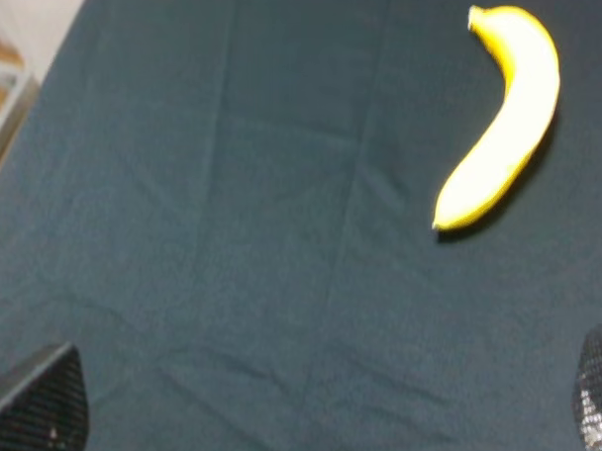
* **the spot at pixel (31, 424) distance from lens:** 0.101 m
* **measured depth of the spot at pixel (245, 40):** 0.459 m
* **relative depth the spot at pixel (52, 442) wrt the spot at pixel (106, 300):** -0.267 m
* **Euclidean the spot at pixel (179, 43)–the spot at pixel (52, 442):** 0.393 m
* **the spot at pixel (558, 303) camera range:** 0.373 m
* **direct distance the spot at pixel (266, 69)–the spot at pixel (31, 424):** 0.378 m
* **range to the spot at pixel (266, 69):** 0.447 m
